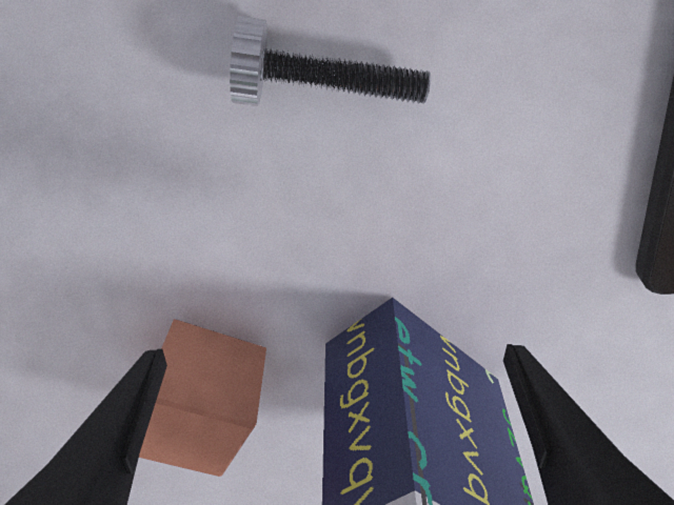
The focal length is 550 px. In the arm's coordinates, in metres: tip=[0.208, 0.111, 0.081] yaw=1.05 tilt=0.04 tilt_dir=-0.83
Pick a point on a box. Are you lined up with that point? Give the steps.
Box: pixel (414, 420)
Going straight down, the gripper lands at: (335, 217)
Gap right in the image ≈ 0.021 m
Gap up in the image ≈ -0.035 m
Image right, in the arm's axes = (cos(yaw), sin(yaw)) = (cos(1.05), sin(1.05)) = (0.498, 0.867)
Image up, in the arm's axes = (-sin(yaw), cos(yaw)) = (-0.867, 0.498)
Move = gap right * image right + gap up * image up = 0.021 * (0.498, 0.867) + (-0.035) * (-0.867, 0.498) = (0.041, 0.001) m
Target = tip + move = (0.208, 0.111) + (0.041, 0.001) = (0.249, 0.112) m
Length of the move = sqrt(0.041^2 + 0.001^2) = 0.041 m
Lined up (within 0.02 m)? 0.041 >= 0.02, so no
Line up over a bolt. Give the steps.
Bolt: pixel (343, 75)
Going straight down, the gripper lands at: (335, 217)
Gap right in the image ≈ 0.002 m
Gap up in the image ≈ 0.049 m
Image right, in the arm's axes = (cos(yaw), sin(yaw)) = (cos(1.05), sin(1.05)) = (0.498, 0.867)
Image up, in the arm's axes = (-sin(yaw), cos(yaw)) = (-0.867, 0.498)
Move = gap right * image right + gap up * image up = 0.002 * (0.498, 0.867) + 0.049 * (-0.867, 0.498) = (-0.041, 0.026) m
Target = tip + move = (0.208, 0.111) + (-0.041, 0.026) = (0.167, 0.137) m
Length of the move = sqrt((-0.041)^2 + 0.026^2) = 0.049 m
Lined up already (within 0.02 m)? 0.049 >= 0.02, so no
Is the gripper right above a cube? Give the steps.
Cube: pixel (204, 400)
Going straight down, the gripper lands at: (335, 217)
Gap right in the image ≈ -0.042 m
Gap up in the image ≈ -0.049 m
Image right, in the arm's axes = (cos(yaw), sin(yaw)) = (cos(1.05), sin(1.05)) = (0.498, 0.867)
Image up, in the arm's axes = (-sin(yaw), cos(yaw)) = (-0.867, 0.498)
Move = gap right * image right + gap up * image up = -0.042 * (0.498, 0.867) + (-0.049) * (-0.867, 0.498) = (0.022, -0.061) m
Target = tip + move = (0.208, 0.111) + (0.022, -0.061) = (0.230, 0.050) m
Length of the move = sqrt(0.022^2 + (-0.061)^2) = 0.065 m
Lined up (within 0.02 m)? 0.065 >= 0.02, so no
